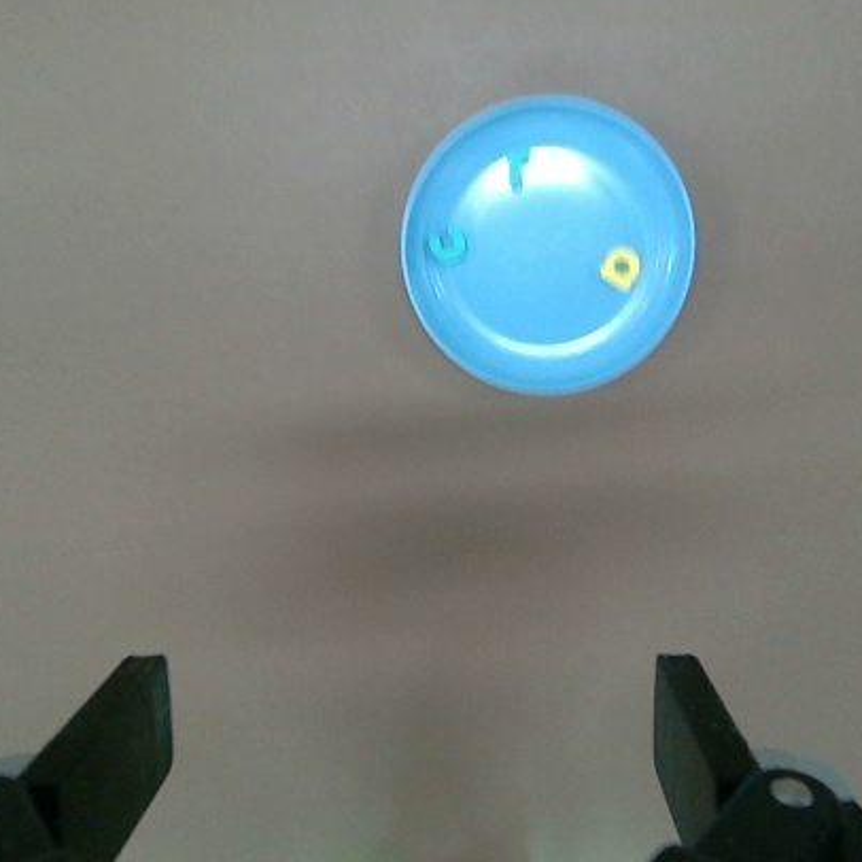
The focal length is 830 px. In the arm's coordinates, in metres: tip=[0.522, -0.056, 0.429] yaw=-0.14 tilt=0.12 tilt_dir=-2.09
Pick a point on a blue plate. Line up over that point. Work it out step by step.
Blue plate: pixel (548, 240)
Spot straight below the gripper: (479, 331)
Offset right in the image ≈ 0.050 m
Offset up in the image ≈ 0.063 m
Image right, in the arm's axes = (cos(yaw), sin(yaw)) = (cos(-0.14), sin(-0.14)) = (0.990, -0.140)
Image up, in the arm's axes = (-sin(yaw), cos(yaw)) = (0.140, 0.990)
Move = offset right * image right + offset up * image up = 0.050 * (0.990, -0.140) + 0.063 * (0.140, 0.990) = (0.058, 0.055) m
New position = tip + move = (0.522, -0.056) + (0.058, 0.055) = (0.580, -0.001) m
Length of the move = sqrt(0.058^2 + 0.055^2) = 0.080 m
Lined up already (within 0.02 m)? 0.080 >= 0.02, so no
